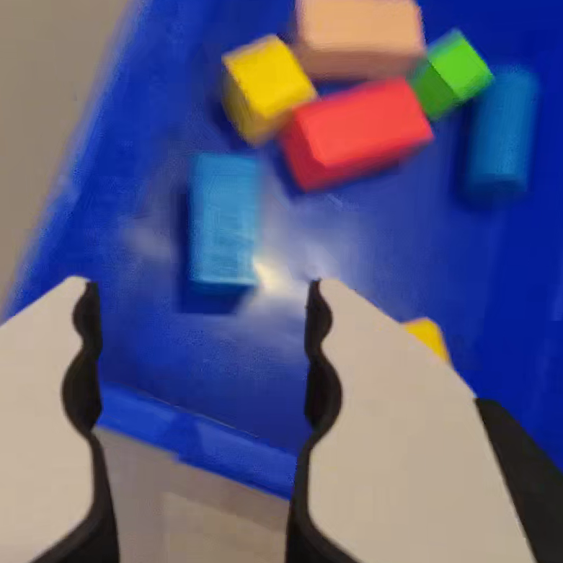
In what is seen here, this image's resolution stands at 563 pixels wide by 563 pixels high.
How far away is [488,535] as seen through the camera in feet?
0.236

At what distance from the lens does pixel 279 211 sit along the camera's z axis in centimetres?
30.3

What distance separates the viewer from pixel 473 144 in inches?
12.75

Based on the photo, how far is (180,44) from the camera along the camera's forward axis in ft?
0.855

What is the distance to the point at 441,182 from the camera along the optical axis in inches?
13.04

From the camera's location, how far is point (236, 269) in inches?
10.15

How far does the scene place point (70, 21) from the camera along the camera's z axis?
0.300m
